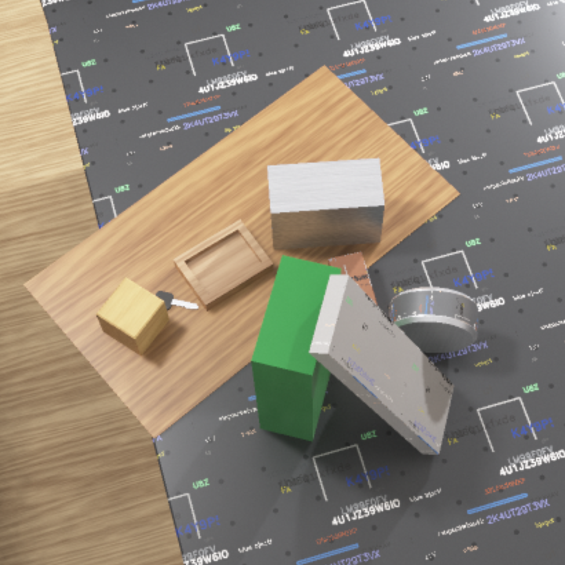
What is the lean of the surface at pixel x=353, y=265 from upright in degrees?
90

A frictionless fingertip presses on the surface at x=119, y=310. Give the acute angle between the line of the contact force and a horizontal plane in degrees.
90

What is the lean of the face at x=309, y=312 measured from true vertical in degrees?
90

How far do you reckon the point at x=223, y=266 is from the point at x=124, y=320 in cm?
12.3

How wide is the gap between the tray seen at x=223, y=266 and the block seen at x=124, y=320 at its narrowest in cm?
3.5

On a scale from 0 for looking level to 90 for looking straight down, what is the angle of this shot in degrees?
65

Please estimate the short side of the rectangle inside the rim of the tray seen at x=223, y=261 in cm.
4.5

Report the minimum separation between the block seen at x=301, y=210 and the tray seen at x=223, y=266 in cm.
1.2

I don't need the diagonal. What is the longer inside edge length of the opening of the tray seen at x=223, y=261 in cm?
6.4

